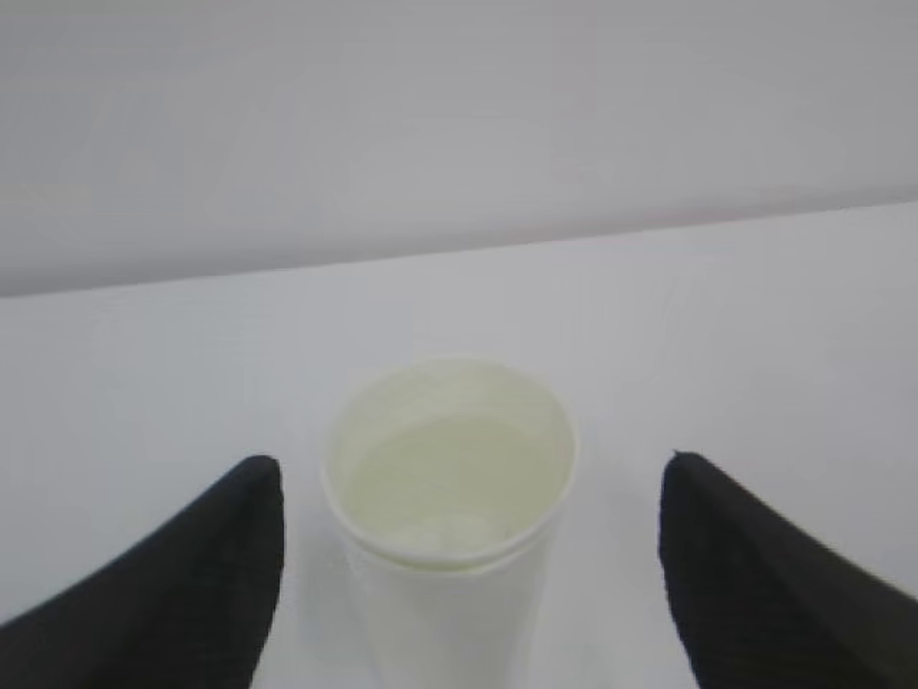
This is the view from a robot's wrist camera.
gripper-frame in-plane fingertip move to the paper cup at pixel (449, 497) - left by 0.6 centimeters; down by 6.8 centimeters
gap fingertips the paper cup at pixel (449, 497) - 12.0 centimeters
